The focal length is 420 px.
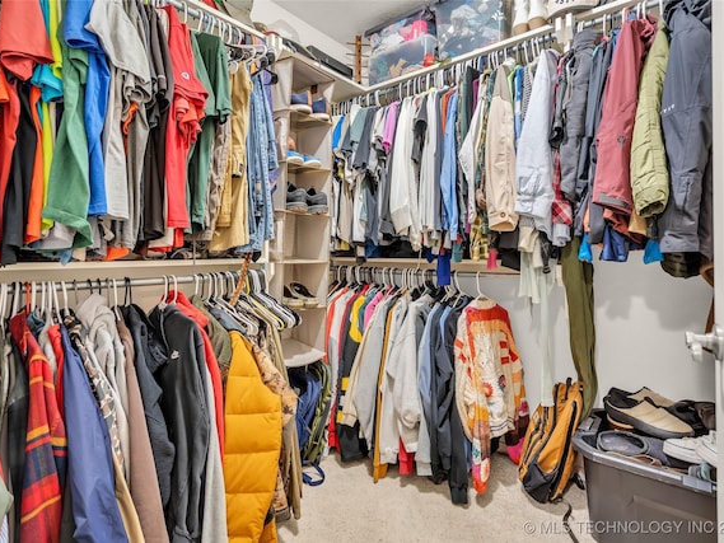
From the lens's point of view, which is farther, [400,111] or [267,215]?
[400,111]

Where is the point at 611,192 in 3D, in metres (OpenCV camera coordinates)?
(0.78, -0.25, 1.33)

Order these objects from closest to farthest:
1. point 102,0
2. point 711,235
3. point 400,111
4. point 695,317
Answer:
point 102,0
point 711,235
point 695,317
point 400,111

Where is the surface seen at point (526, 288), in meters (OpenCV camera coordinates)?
(0.70, 0.07, 1.81)

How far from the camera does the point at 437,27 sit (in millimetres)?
2247

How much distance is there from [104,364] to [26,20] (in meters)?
0.82

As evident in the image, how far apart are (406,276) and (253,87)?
1.30 m

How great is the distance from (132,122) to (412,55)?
1.68 m

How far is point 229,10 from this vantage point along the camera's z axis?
1734mm

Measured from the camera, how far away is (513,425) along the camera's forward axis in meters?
2.08

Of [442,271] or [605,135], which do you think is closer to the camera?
[605,135]

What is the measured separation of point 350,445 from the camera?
84.5 inches

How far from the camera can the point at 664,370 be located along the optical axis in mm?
1879

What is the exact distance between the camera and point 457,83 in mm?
2055

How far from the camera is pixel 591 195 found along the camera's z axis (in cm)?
145

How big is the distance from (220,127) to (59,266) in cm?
67

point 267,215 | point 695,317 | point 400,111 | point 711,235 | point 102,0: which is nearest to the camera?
point 102,0

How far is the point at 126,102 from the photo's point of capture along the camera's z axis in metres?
1.07

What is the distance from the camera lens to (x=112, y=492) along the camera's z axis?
949 millimetres

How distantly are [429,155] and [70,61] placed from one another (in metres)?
1.40

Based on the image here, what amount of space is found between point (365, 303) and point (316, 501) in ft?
3.18

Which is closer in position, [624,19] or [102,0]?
[102,0]

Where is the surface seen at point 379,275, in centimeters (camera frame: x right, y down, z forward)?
(10, 2, 253)
